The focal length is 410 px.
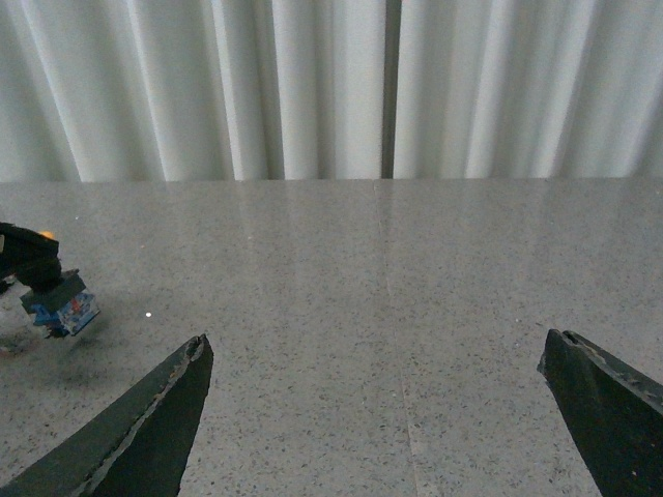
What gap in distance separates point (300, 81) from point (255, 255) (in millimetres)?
302

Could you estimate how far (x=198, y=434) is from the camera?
0.852ft

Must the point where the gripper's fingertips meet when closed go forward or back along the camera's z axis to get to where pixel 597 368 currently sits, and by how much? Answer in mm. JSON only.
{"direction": "back", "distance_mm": 19}

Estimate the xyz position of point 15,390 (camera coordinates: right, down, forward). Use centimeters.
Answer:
(-22.6, 9.8, 29.1)

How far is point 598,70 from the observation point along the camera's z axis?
1.989 feet

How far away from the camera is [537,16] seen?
0.572 m

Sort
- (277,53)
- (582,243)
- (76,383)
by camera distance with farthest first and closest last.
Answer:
(277,53) → (582,243) → (76,383)

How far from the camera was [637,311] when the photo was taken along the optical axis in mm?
363

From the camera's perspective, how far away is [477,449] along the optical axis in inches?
9.78

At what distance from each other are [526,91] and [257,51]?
16.17 inches

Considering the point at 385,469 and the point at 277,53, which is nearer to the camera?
the point at 385,469

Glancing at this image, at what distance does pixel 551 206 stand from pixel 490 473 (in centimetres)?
43.2

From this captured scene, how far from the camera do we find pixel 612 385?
0.078 metres

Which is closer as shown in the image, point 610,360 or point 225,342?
point 610,360

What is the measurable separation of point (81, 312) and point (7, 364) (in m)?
0.065

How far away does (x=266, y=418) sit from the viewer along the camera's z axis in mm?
270

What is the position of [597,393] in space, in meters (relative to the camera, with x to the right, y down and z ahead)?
(0.053, 0.028, 0.082)

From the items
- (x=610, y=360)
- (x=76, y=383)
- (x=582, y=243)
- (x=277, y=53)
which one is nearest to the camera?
(x=610, y=360)

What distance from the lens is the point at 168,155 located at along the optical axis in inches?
25.88

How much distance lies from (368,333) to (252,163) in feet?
1.414

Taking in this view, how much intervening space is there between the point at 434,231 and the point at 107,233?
1.314ft

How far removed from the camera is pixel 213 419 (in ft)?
0.881

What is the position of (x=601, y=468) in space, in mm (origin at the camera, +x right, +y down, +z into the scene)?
(55, 44, 83)

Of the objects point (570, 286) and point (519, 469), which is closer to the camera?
point (519, 469)

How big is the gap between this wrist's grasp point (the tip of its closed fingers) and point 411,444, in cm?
18.3

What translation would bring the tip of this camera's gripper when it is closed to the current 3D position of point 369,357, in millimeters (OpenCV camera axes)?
(21, 57, 215)

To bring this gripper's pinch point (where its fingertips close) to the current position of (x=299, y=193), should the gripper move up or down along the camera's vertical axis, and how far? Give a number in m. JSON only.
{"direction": "up", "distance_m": 0.112}
